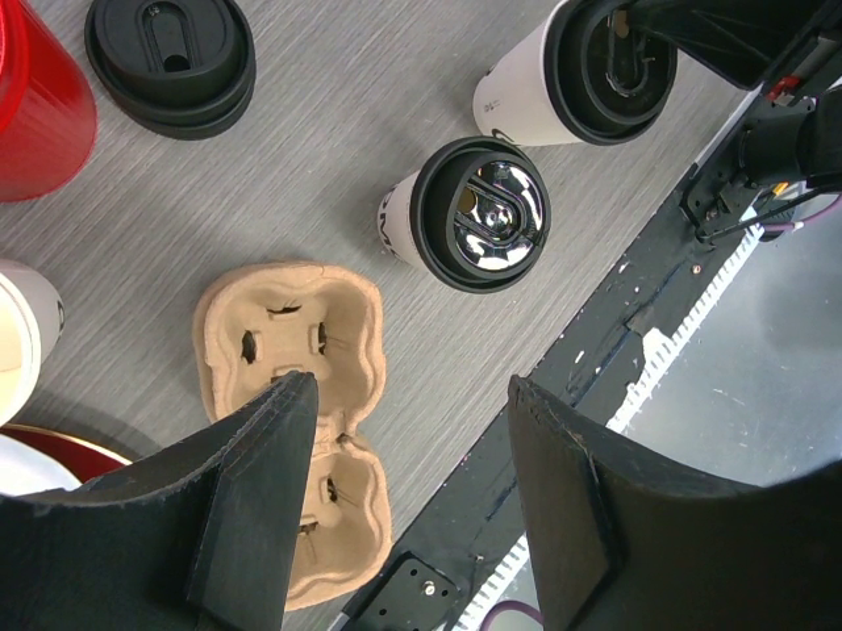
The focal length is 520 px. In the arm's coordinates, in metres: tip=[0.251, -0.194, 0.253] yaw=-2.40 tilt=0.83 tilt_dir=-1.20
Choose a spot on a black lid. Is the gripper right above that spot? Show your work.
Black lid: pixel (174, 59)
Going straight down, the gripper lands at: (298, 313)
Offset right in the picture ≈ -0.067 m
Offset up in the picture ≈ 0.145 m
Picture right, in the arm's axes = (cos(yaw), sin(yaw)) = (cos(-2.40), sin(-2.40)) = (-0.737, -0.675)
Picture up, in the arm's axes = (-sin(yaw), cos(yaw)) = (0.675, -0.737)
Move = offset right · picture right + offset up · picture up = -0.067 · (-0.737, -0.675) + 0.145 · (0.675, -0.737) = (0.147, -0.062) m
New position = tip + move = (0.251, -0.194) + (0.147, -0.062) = (0.398, -0.256) m
Distance to move = √(0.147² + (-0.062)²) = 0.160 m
Lined up (within 0.02 m)? 0.160 ≥ 0.02, so no
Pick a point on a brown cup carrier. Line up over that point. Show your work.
Brown cup carrier: pixel (270, 321)
Going straight down, the gripper lands at: (298, 313)
Offset right in the picture ≈ -0.017 m
Offset up in the picture ≈ -0.004 m
Picture right, in the arm's axes = (cos(yaw), sin(yaw)) = (cos(-2.40), sin(-2.40)) = (-0.737, -0.675)
Picture up, in the arm's axes = (-sin(yaw), cos(yaw)) = (0.675, -0.737)
Move = offset right · picture right + offset up · picture up = -0.017 · (-0.737, -0.675) + (-0.004) · (0.675, -0.737) = (0.010, 0.014) m
New position = tip + move = (0.251, -0.194) + (0.010, 0.014) = (0.261, -0.180) m
Distance to move = √(0.010² + 0.014²) = 0.017 m
Lined up before moving (within 0.02 m)? 0.017 < 0.02, so yes
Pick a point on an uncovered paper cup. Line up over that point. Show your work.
Uncovered paper cup: pixel (30, 303)
Going straight down, the gripper lands at: (298, 313)
Offset right in the picture ≈ -0.129 m
Offset up in the picture ≈ 0.015 m
Picture right, in the arm's axes = (cos(yaw), sin(yaw)) = (cos(-2.40), sin(-2.40)) = (-0.737, -0.675)
Picture up, in the arm's axes = (-sin(yaw), cos(yaw)) = (0.675, -0.737)
Move = offset right · picture right + offset up · picture up = -0.129 · (-0.737, -0.675) + 0.015 · (0.675, -0.737) = (0.105, 0.076) m
New position = tip + move = (0.251, -0.194) + (0.105, 0.076) = (0.356, -0.118) m
Distance to move = √(0.105² + 0.076²) = 0.130 m
Lined up before moving (within 0.02 m)? 0.130 ≥ 0.02, so no
